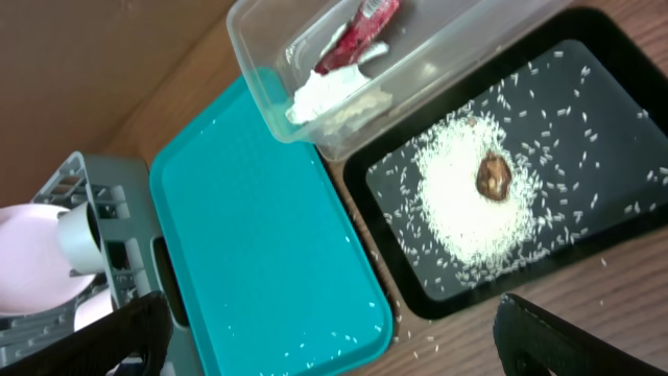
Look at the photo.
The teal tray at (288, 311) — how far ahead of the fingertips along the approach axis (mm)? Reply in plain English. The forward distance from the fingertips along the tool axis to the teal tray at (288, 311) is 257 mm.
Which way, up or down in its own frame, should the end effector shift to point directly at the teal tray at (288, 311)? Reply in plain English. For pointing at the teal tray at (288, 311), the required vertical shift in the gripper's frame is down.
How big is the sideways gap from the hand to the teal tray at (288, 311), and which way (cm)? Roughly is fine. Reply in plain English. Centering the tool tip on the teal tray at (288, 311) calls for a sideways translation of 6 cm left.
